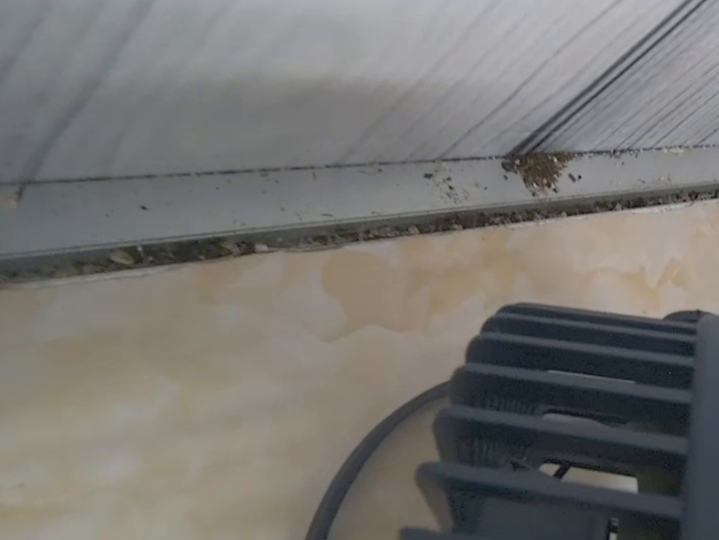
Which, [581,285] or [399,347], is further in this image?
[581,285]

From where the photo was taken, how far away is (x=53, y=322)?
0.186 m

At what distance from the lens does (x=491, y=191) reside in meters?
0.250

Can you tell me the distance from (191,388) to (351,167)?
90mm

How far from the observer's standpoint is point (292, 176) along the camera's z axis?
0.745 feet

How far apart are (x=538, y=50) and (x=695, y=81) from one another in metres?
0.092

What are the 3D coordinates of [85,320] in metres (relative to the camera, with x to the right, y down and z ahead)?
(-0.067, 0.013, 0.188)

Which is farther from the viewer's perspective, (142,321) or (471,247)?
(471,247)

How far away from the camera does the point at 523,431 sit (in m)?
0.115

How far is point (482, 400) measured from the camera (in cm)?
12.6

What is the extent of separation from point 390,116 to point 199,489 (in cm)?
11.8

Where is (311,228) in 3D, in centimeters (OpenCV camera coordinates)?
(-1.3, -1.2, 22.4)

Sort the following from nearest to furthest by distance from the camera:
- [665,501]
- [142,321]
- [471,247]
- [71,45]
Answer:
1. [665,501]
2. [71,45]
3. [142,321]
4. [471,247]

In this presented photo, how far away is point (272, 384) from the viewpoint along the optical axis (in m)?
0.195

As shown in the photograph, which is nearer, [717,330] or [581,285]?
[717,330]

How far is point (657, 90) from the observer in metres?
0.239

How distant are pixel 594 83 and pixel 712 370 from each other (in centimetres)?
14.6

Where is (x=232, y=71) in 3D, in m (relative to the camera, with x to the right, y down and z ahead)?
(-0.029, -0.047, 0.179)

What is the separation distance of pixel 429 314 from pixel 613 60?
10.4cm

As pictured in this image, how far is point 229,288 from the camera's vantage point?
0.200m

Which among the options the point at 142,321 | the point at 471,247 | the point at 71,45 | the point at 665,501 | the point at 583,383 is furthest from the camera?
the point at 471,247

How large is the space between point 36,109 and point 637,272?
20.5 centimetres

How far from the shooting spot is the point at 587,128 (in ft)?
0.836
